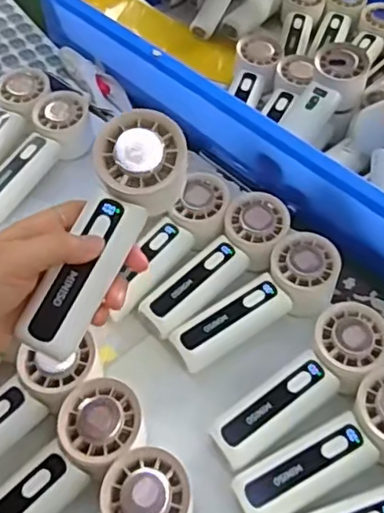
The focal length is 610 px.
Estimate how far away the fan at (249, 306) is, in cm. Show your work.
Opposite edges: (188, 371), (336, 247)
Physical size ≈ 16.0 cm
Size in the image = √((336 − 188)² + (371 − 247)²) = 193 px
Depth = focal length × physical size / size in the image = 610 × 16.0 / 193 = 50.6 cm
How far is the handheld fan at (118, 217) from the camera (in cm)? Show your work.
Opposite edges: (160, 112), (50, 371)
Physical size ≈ 17.6 cm
Size in the image = √((160 − 50)² + (371 − 112)²) = 281 px
Depth = focal length × physical size / size in the image = 610 × 17.6 / 281 = 38.2 cm
